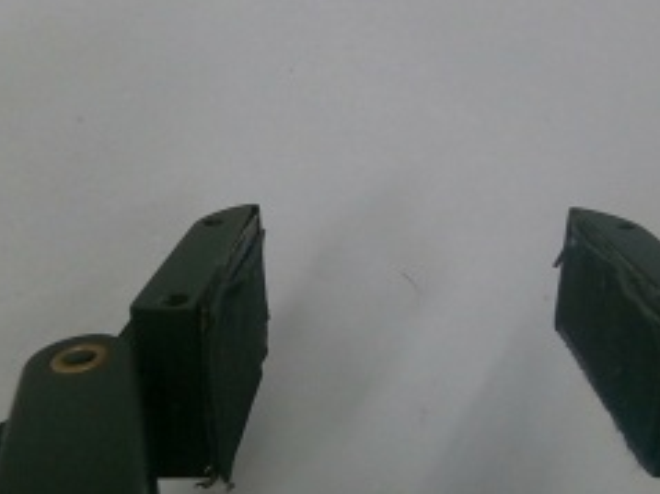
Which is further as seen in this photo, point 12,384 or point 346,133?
point 346,133

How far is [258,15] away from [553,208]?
9.4 cm

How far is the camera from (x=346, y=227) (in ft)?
0.481

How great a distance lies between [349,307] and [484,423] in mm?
41

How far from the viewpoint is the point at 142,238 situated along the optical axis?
138 millimetres

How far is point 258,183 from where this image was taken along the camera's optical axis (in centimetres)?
14.7

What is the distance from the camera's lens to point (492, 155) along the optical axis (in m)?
0.160

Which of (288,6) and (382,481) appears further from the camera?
(288,6)

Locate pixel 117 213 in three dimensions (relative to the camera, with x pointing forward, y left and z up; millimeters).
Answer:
(139, 48, 7)

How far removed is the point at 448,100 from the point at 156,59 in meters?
0.077

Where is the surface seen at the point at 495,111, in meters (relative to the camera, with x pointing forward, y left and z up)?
(0.164, -0.046, 0.038)

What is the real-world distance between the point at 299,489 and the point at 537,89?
12.5 centimetres

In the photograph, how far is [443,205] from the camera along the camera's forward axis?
152mm

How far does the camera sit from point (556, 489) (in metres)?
0.132

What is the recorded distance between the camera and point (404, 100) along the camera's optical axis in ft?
0.529

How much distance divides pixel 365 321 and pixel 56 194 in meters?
0.075

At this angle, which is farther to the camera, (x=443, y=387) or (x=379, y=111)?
(x=379, y=111)

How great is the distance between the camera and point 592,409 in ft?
0.459

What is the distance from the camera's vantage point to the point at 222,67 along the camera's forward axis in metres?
0.156

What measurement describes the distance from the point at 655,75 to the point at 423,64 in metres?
0.075

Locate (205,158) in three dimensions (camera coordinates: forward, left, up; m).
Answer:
(0.147, 0.029, 0.021)
